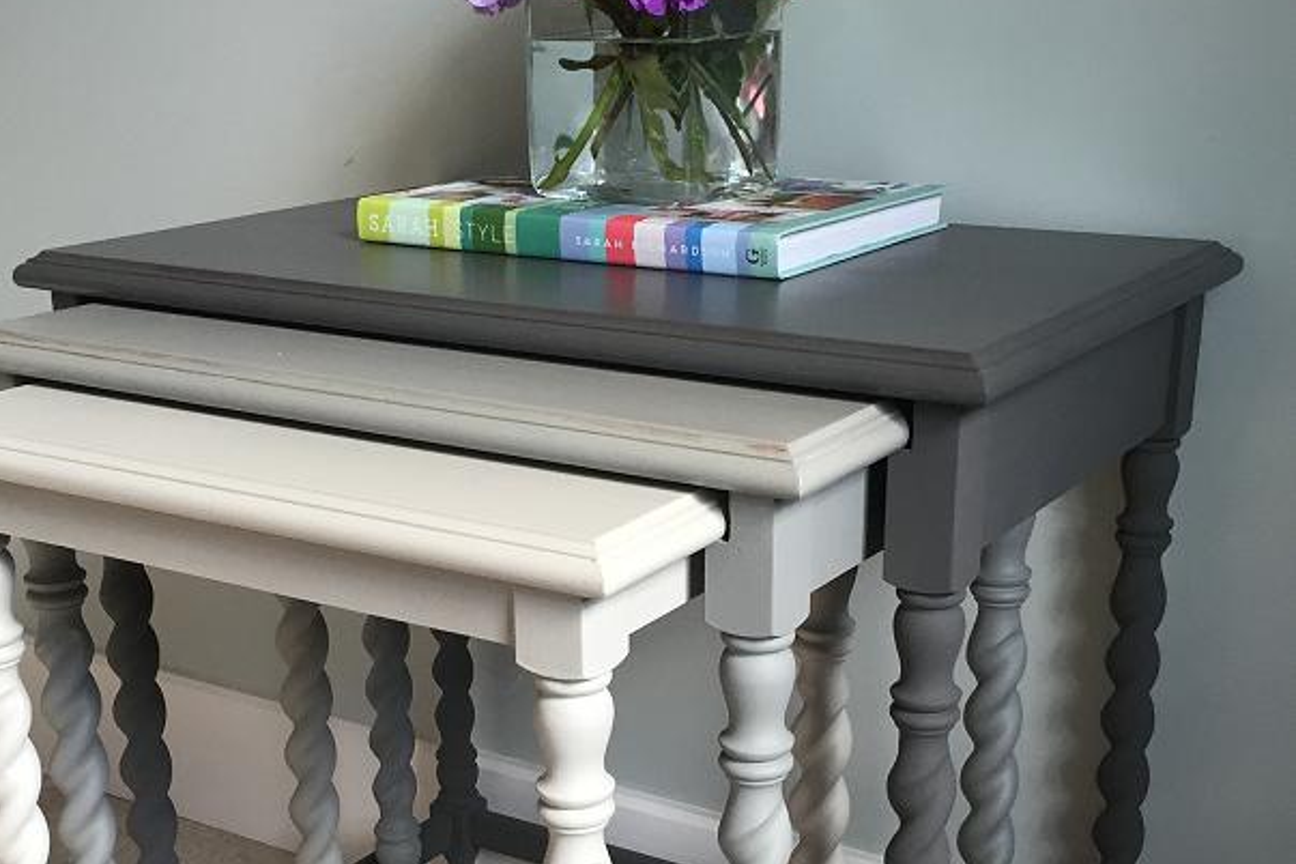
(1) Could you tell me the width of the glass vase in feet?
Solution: Roughly 0.4 feet.
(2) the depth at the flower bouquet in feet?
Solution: Roughly 4.6 feet.
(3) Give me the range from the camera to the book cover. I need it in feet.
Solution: Roughly 4.7 feet.
